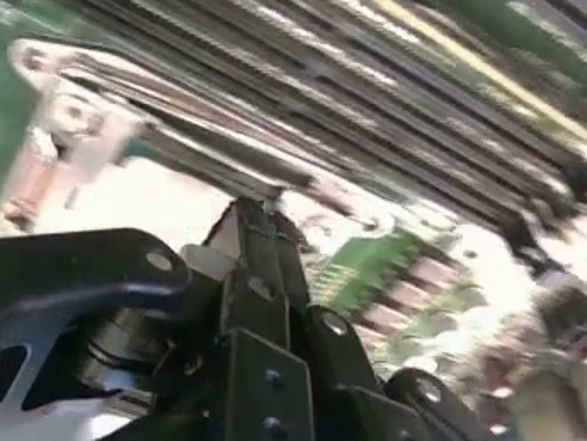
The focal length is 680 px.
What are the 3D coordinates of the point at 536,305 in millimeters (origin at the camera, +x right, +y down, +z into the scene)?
(72, 26, 211)

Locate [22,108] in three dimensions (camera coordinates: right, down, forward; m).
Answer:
(-0.064, -0.027, 0.155)

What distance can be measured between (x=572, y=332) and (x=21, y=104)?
171mm

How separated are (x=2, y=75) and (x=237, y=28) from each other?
5.5cm

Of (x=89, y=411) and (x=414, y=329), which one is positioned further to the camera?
(x=414, y=329)

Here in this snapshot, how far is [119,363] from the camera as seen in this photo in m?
0.10

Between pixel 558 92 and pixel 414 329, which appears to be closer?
pixel 558 92

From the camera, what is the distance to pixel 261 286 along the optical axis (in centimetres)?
12.1

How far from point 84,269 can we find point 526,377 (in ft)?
0.59

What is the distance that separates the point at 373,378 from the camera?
0.368ft

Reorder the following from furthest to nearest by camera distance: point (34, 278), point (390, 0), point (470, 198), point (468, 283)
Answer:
point (468, 283)
point (470, 198)
point (390, 0)
point (34, 278)

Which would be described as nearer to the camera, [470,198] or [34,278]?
[34,278]

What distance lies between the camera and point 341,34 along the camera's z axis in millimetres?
148

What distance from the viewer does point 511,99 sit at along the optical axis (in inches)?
6.39

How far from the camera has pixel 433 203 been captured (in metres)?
0.18

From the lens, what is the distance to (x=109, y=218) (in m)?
0.17

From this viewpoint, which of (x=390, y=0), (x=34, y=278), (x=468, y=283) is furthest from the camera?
(x=468, y=283)

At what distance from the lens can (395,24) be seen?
0.15 meters

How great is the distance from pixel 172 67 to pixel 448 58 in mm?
60

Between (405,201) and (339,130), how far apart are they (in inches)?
1.18

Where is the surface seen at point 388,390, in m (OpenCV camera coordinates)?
(0.016, 0.029, 0.117)

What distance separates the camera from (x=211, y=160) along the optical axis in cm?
16.3

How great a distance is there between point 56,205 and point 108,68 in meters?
0.04
